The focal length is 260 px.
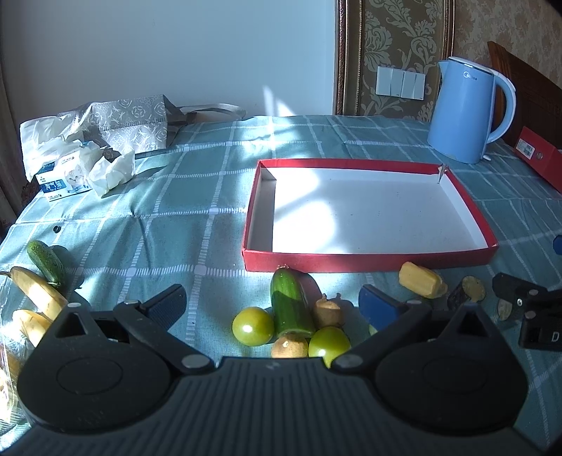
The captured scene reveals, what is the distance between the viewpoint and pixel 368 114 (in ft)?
2.336

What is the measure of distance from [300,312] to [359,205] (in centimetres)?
20.0

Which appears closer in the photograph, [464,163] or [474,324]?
[474,324]

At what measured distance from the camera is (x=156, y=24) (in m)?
0.552

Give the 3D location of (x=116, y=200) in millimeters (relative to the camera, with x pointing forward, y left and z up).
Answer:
(384, 264, 39)

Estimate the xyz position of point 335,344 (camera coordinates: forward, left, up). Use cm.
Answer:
(18.0, -4.8, -9.3)

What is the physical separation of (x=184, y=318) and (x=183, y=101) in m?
0.720

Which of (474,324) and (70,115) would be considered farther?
(70,115)

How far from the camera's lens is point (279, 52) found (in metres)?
0.645

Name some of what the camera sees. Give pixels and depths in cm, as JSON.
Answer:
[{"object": "cut cucumber", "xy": [291, 304], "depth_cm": 20.8}]

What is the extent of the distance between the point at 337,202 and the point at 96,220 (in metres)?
0.369

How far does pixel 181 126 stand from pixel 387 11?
66.4 cm

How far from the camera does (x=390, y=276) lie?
26.0 cm

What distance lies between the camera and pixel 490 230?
9.96 inches

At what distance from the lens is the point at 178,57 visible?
0.634 m

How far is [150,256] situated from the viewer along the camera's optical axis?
290 millimetres

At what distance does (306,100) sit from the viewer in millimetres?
749
